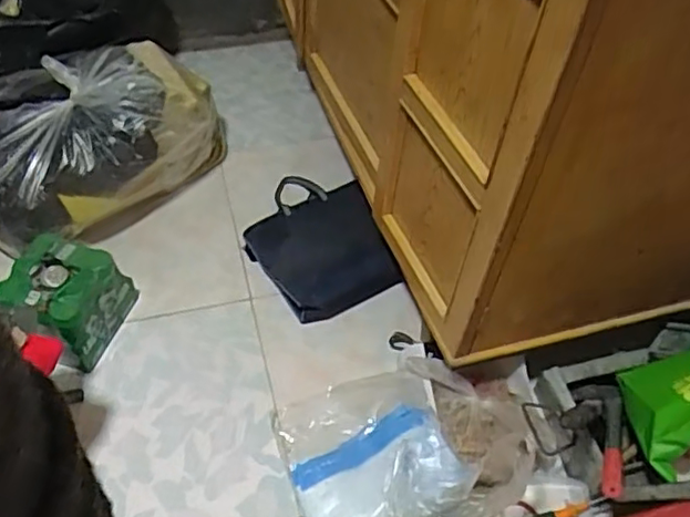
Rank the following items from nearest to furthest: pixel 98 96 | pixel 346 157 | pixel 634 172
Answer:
pixel 634 172
pixel 98 96
pixel 346 157

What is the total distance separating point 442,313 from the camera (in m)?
1.217

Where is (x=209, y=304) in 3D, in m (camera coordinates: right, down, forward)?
(-0.298, 0.102, 1.473)

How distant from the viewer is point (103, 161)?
4.566ft

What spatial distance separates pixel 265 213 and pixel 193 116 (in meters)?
0.286

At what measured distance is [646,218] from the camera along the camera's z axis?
991mm

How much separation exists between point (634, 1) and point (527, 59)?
128 mm

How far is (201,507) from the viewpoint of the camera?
1191mm

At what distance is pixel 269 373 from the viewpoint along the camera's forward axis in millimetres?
1369

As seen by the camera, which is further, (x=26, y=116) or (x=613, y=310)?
(x=26, y=116)

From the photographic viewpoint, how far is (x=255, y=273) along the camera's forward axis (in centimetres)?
150.7

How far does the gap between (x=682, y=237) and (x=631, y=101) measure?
0.332 m

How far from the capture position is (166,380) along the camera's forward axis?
133.4 centimetres

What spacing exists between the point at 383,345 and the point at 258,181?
0.538 m

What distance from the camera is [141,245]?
4.909ft

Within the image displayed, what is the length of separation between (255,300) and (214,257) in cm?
14.6

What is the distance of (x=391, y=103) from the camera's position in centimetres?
120.6

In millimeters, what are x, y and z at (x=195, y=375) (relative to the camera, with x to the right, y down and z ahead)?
(-301, 235, 1344)

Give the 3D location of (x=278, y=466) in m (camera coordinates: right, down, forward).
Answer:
(-0.123, 0.383, 1.244)

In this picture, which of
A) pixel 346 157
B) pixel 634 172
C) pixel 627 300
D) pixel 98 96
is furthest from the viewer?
pixel 346 157

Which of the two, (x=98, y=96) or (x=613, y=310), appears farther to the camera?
(x=98, y=96)

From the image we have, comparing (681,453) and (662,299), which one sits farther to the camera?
(662,299)

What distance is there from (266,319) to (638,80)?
89.5 cm
